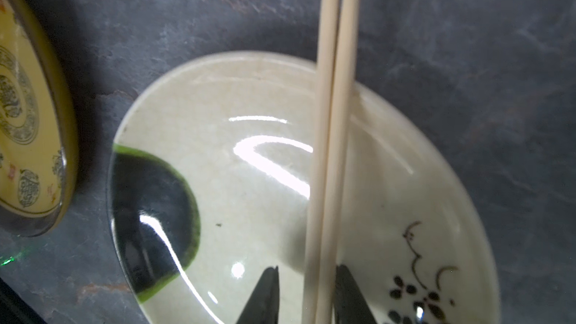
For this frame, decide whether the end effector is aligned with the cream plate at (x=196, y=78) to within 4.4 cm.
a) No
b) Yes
a) No
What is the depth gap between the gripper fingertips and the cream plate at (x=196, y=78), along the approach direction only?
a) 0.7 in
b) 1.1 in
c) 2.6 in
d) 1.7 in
a) 0.7 in
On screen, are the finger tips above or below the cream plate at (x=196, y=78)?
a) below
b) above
a) below
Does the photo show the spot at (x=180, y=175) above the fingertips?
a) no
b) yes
b) yes
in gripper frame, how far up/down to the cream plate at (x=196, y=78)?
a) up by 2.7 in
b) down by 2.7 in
a) up by 2.7 in
